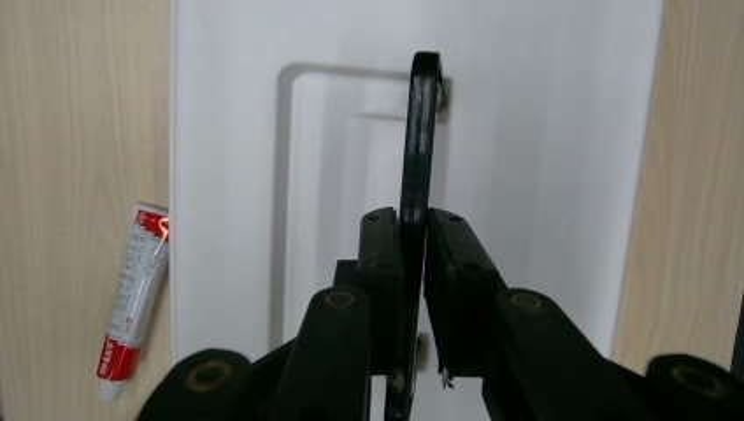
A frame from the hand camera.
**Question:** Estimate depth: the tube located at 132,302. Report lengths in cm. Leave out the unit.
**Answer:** 25.1

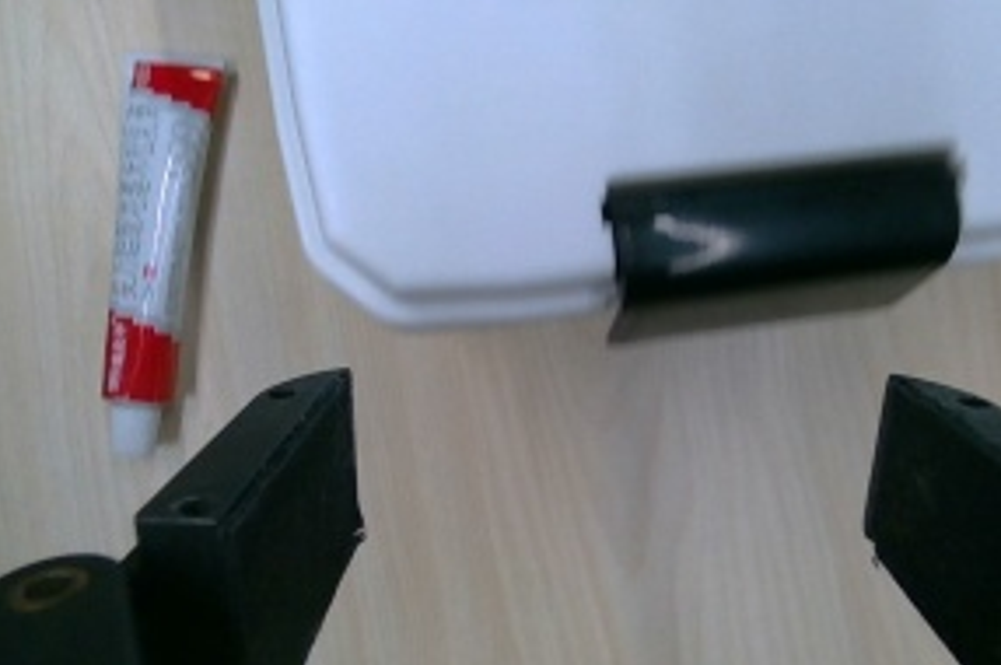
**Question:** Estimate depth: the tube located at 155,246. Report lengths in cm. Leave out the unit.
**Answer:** 24.5

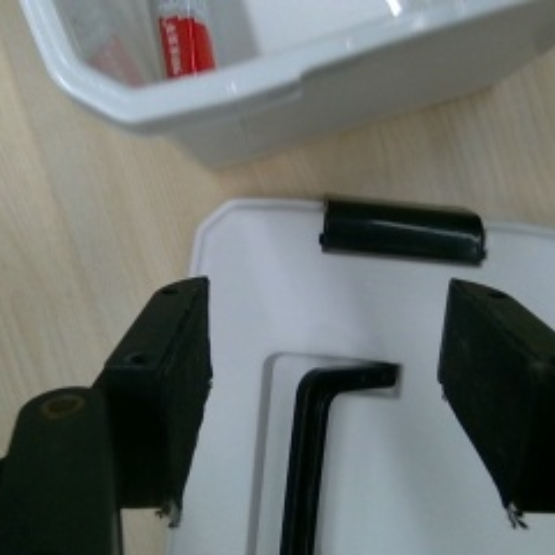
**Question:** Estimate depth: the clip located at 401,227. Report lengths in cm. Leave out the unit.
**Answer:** 21.3

